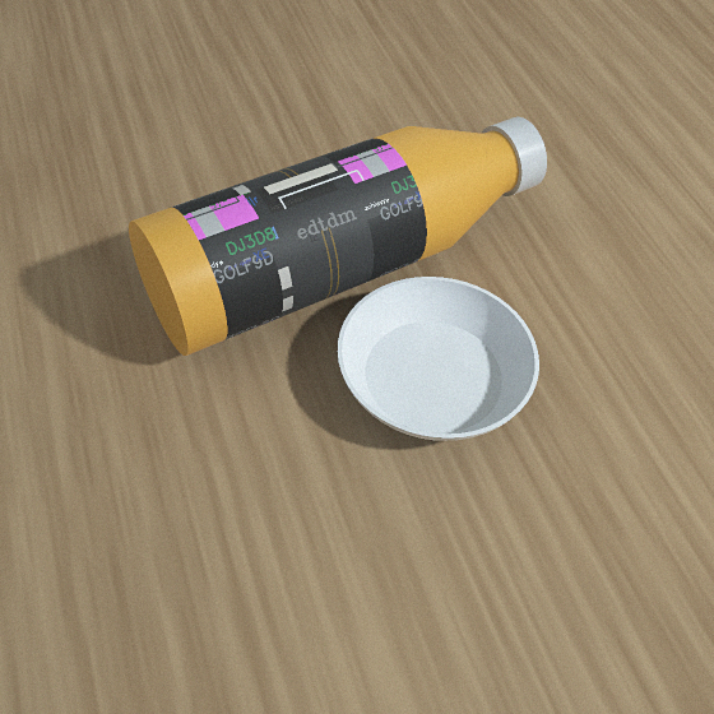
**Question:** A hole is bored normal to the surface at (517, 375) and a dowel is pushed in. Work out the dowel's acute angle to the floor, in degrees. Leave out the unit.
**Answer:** 37

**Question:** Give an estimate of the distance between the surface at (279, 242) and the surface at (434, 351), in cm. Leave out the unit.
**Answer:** 7.2

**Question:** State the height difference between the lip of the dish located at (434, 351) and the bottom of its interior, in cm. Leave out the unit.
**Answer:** 1.4

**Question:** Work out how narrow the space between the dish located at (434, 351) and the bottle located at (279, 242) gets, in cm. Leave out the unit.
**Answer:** 0.6

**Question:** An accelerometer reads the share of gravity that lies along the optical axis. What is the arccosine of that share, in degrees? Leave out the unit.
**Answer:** 37

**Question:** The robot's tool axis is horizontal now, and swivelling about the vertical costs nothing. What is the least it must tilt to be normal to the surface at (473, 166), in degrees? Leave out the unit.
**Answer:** 48

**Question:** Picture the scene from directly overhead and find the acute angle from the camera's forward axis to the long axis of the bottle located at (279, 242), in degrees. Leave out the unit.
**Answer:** 56

